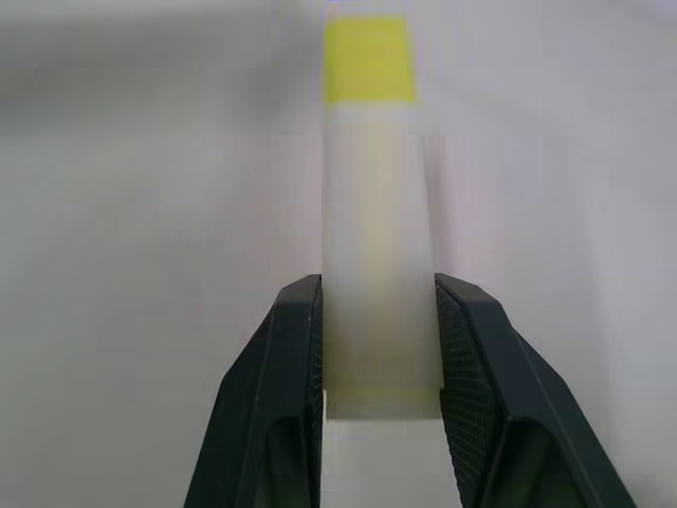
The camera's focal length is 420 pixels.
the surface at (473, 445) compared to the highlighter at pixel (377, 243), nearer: surface at (473, 445)
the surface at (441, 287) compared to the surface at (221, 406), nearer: surface at (221, 406)
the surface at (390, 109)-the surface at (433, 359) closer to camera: surface at (433, 359)
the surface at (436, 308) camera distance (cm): 8.2
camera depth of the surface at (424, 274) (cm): 8.5
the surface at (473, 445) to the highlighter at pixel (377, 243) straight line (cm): 4.2
